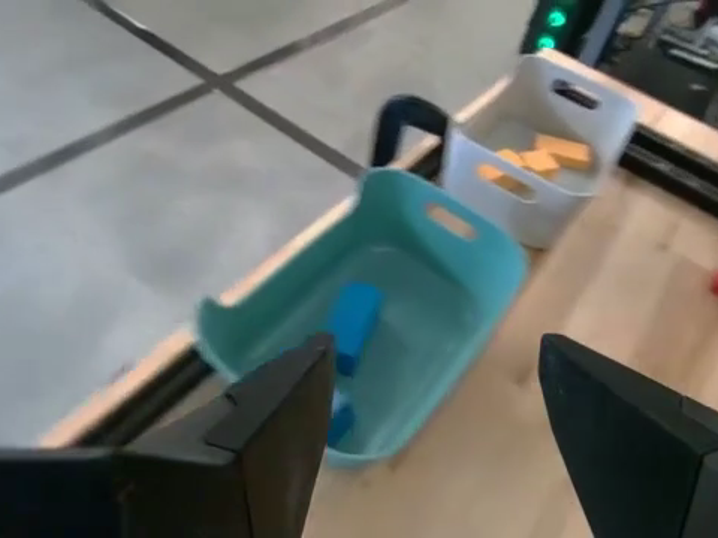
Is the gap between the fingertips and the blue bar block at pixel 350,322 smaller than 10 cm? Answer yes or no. No
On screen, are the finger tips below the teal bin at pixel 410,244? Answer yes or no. Yes
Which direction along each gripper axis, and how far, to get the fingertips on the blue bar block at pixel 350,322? Left by 4.7 cm / down by 9.2 cm / forward by 21.0 cm
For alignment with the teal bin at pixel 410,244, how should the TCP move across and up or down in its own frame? Left by 0.5 cm / down by 6.1 cm
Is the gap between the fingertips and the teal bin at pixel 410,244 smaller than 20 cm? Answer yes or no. No
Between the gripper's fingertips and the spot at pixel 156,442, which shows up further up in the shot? The gripper's fingertips
